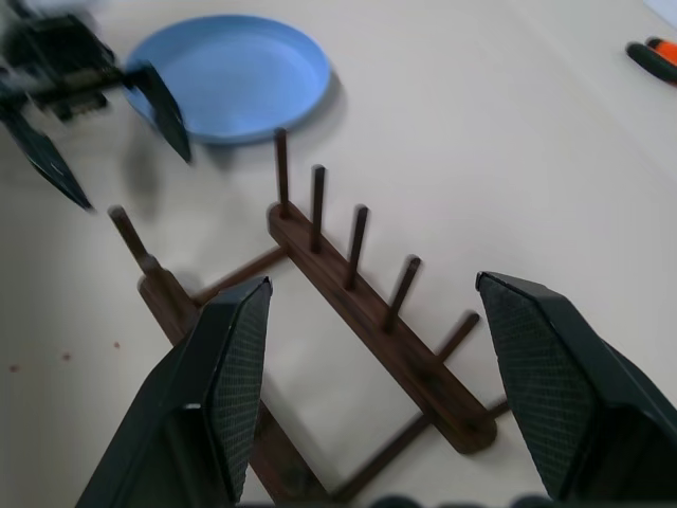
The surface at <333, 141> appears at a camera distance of 364 millimeters.
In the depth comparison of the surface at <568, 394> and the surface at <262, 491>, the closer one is the surface at <568, 394>.
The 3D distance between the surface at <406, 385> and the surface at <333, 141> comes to 216 millimeters.
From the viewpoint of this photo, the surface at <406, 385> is 247 millimeters away.
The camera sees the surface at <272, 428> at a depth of 236 millimeters.
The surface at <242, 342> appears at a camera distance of 78 millimeters.
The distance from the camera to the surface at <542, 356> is 75 millimeters.
